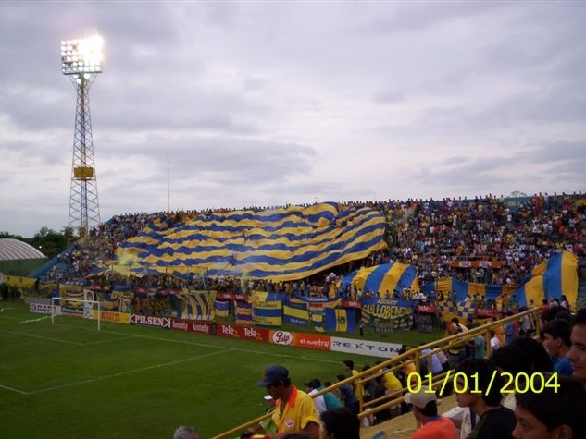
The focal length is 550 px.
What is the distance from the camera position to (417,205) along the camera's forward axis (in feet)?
126

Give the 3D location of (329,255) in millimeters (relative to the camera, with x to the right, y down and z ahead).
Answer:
(2426, 2429, 36685)

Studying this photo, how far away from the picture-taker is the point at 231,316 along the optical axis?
102ft

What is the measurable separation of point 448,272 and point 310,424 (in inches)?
1048

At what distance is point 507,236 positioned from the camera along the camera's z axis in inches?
1229

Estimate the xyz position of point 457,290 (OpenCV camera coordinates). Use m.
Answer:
(8.21, 3.55, 27.20)

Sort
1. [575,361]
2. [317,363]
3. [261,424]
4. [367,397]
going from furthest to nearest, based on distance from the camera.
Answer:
1. [317,363]
2. [367,397]
3. [261,424]
4. [575,361]

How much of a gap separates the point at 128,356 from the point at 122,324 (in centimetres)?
1025

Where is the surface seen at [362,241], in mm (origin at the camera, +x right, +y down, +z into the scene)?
(4597, 1475, 36152)

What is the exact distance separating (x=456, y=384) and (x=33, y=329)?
1278 inches

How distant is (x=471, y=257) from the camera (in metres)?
30.6

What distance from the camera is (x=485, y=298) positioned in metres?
25.7

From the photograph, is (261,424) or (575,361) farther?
(261,424)

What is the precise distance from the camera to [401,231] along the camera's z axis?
120 ft

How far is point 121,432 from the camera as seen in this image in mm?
13737

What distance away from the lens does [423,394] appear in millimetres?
4382

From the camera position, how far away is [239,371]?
66.6 ft

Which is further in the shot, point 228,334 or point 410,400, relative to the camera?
point 228,334

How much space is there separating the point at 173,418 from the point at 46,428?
10.6 feet

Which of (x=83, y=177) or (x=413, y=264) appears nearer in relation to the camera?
(x=413, y=264)

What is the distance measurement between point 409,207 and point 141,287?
19.3 meters

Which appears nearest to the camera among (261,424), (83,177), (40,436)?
(261,424)

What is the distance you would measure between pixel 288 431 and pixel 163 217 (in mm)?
49605
